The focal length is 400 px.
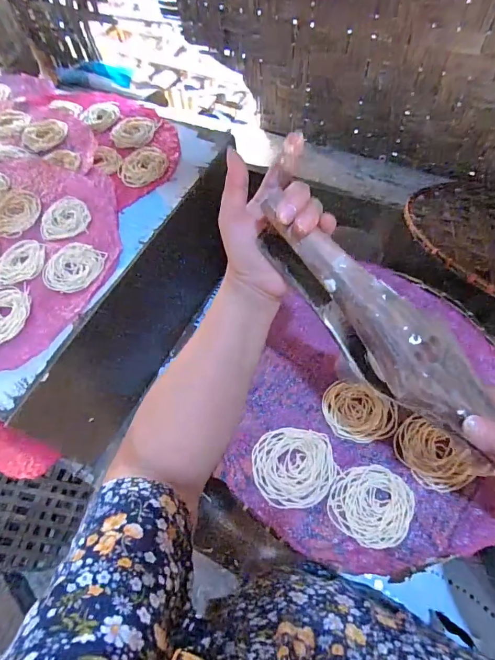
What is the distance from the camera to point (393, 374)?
0.954 feet

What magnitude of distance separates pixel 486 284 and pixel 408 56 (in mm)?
395

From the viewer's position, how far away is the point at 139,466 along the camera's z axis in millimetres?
311

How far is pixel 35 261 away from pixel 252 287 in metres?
0.33

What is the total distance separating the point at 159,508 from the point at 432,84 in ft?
2.35

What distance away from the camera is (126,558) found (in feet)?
0.78

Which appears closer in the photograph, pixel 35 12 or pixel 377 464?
pixel 377 464

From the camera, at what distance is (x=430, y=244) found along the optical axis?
1.697 feet

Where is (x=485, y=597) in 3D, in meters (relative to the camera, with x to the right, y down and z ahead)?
(0.304, 0.341, 0.506)

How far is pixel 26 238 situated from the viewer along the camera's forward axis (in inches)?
21.51

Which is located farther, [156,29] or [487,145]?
[156,29]

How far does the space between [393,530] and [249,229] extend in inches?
11.92

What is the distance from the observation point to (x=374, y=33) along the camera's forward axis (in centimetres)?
60.4

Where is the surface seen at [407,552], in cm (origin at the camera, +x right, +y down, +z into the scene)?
(14.4, 20.1, 35.9)

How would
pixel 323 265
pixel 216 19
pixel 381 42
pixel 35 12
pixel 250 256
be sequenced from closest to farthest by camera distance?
pixel 323 265
pixel 250 256
pixel 381 42
pixel 216 19
pixel 35 12

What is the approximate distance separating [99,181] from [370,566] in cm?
58.9

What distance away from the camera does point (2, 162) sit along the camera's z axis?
0.61 m

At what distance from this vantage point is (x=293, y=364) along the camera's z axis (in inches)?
18.30

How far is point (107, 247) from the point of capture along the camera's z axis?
529mm

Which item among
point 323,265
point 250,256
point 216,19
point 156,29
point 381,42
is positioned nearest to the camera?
point 323,265

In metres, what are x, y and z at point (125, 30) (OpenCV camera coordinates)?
(-0.318, -0.781, 1.033)

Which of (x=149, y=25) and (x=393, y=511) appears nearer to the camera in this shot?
(x=393, y=511)

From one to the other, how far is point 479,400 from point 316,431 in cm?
17.4
